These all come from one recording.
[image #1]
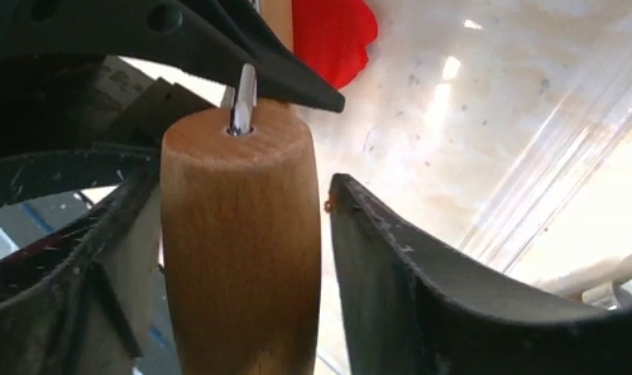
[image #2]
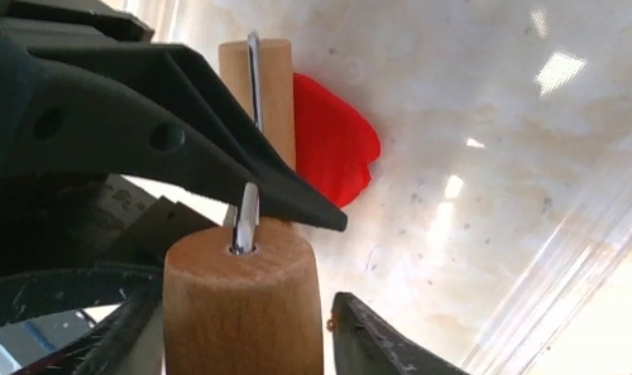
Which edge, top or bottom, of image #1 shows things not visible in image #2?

Bottom.

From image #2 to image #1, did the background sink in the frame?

No.

